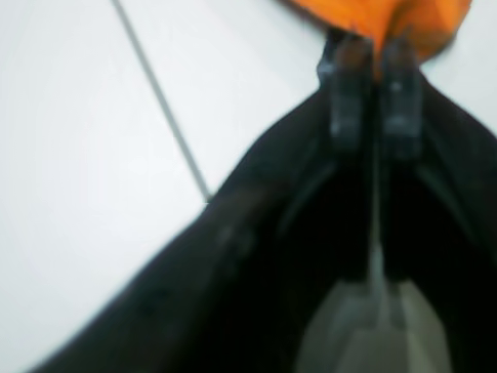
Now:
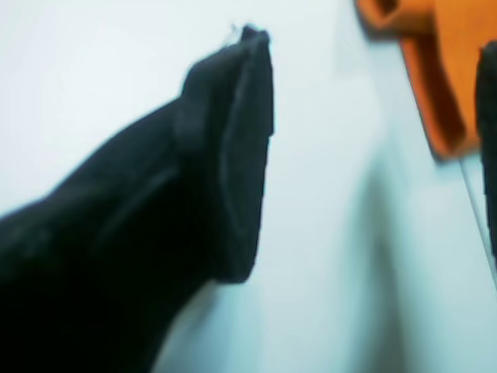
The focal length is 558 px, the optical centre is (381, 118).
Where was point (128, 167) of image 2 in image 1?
on the gripper
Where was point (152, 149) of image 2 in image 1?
on the gripper
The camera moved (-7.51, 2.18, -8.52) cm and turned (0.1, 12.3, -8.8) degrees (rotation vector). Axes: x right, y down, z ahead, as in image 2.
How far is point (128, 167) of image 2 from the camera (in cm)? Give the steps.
Match in image 1: it moves with the camera, so can't triangulate
Depth ≈ 7.3 cm
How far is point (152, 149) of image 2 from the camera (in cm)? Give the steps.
Match in image 1: it moves with the camera, so can't triangulate
Depth ≈ 7.7 cm
